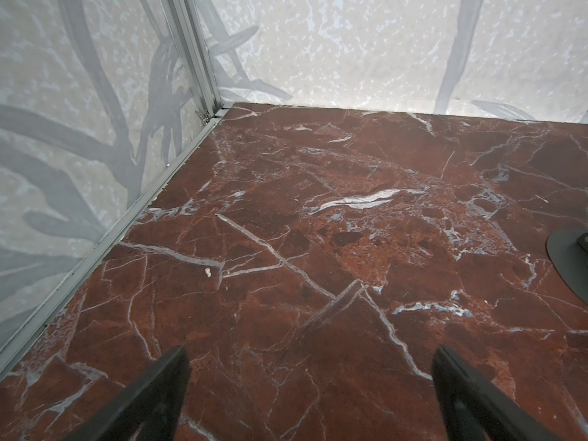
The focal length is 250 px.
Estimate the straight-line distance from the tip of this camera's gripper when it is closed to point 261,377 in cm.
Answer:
8.1

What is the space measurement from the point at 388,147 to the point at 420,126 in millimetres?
70

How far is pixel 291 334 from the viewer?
0.173m

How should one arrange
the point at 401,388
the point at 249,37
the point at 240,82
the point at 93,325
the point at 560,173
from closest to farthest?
the point at 401,388 → the point at 93,325 → the point at 560,173 → the point at 249,37 → the point at 240,82

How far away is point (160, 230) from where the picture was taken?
0.811 ft

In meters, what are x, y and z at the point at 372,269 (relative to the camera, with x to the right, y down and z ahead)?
(0.065, 0.038, 0.199)

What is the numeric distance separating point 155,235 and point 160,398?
187 mm

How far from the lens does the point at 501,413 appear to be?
5.9 cm

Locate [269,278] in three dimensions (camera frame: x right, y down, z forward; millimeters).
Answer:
(-19, 44, 203)

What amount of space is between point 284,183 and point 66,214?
0.231 m

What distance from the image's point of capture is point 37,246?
25.6 cm

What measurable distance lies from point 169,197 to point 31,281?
141mm

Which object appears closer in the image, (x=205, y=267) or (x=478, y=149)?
(x=205, y=267)

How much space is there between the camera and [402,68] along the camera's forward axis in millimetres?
356

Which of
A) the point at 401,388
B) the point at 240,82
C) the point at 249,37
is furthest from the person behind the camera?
the point at 240,82

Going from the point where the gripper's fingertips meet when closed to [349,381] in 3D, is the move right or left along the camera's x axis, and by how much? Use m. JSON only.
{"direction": "right", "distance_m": 0.029}

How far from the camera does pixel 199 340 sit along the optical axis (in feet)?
0.581

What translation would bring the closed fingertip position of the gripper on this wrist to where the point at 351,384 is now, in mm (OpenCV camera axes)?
(30, 44, 56)

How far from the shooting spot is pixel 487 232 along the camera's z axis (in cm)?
21.1

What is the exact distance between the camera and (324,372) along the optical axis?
15.6 cm

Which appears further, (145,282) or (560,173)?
(560,173)

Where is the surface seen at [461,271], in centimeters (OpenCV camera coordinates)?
(13.5, 3.8, 18.9)

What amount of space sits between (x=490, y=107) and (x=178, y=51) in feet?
1.586

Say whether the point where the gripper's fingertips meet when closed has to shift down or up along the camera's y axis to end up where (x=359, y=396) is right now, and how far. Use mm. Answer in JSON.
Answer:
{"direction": "down", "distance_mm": 48}

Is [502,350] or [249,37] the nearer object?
[502,350]

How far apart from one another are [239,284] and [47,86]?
256 mm

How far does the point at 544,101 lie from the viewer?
0.334 meters
